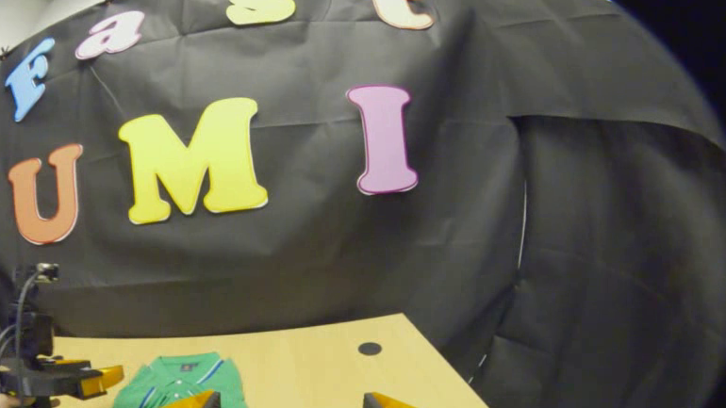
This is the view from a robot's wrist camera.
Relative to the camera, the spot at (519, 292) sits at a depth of 816 millimetres.
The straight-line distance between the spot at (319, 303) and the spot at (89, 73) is 1024 millimetres.
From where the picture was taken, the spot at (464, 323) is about 812 millimetres away.
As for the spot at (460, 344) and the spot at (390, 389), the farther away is the spot at (460, 344).
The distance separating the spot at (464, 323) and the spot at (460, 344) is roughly 85 millimetres.
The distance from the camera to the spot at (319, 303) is 713 millimetres.
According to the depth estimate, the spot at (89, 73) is 526 millimetres from the camera.
